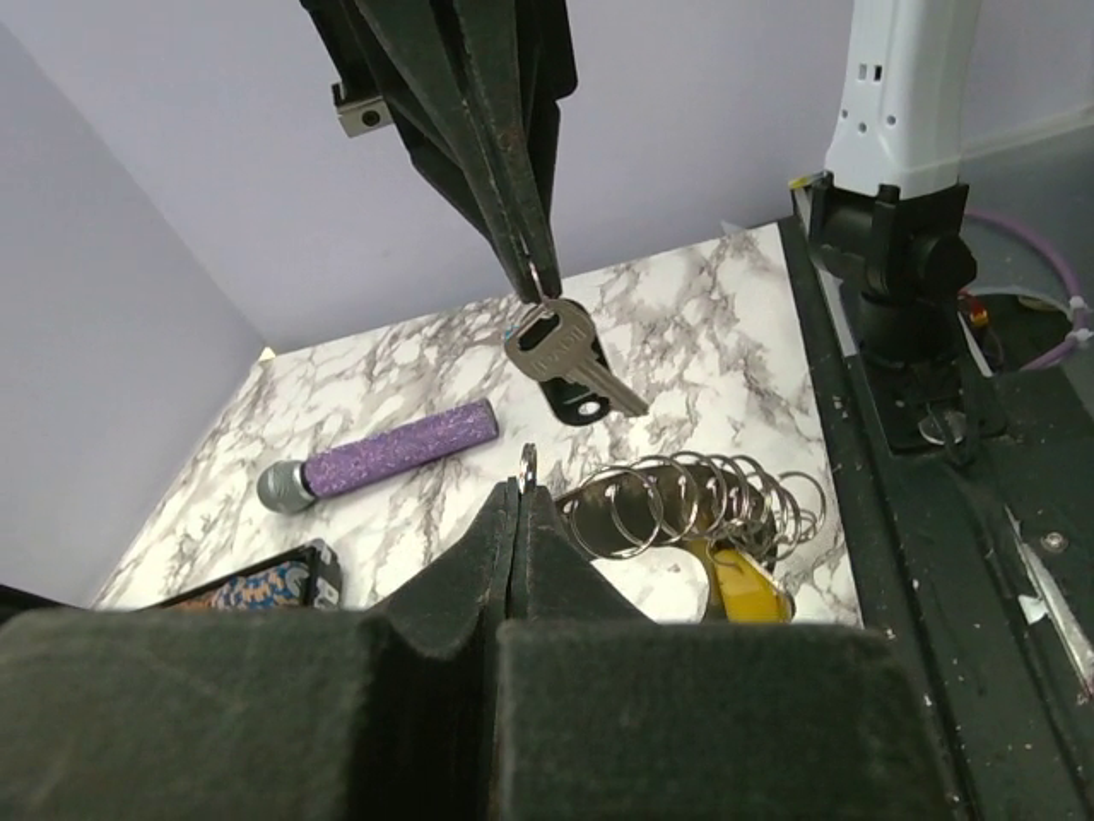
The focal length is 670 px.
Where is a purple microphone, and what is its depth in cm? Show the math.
Pixel: (291, 486)
Edges: (258, 496), (497, 422)
Size in pixels = √((497 − 258)² + (496 − 422)²) = 250 px
Real size ≈ 23.8 cm
Depth = focal length × real size / size in pixels = 670 × 23.8 / 250 = 63.8 cm
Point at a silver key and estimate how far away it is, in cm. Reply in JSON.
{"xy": [564, 354], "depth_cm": 19.3}
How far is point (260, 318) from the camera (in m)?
0.955
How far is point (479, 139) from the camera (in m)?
0.170
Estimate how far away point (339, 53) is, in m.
0.203
